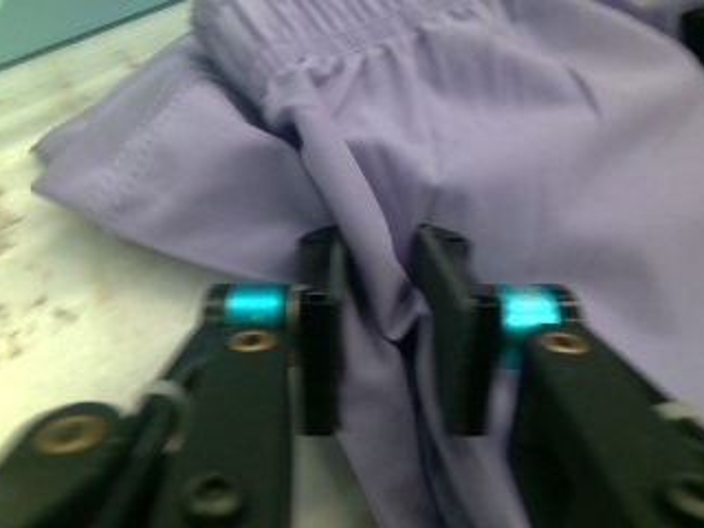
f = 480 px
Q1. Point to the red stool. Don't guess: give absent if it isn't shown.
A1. absent

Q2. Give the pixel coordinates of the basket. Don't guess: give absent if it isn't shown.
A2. absent

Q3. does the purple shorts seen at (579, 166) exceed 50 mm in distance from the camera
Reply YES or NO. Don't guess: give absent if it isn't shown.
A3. YES

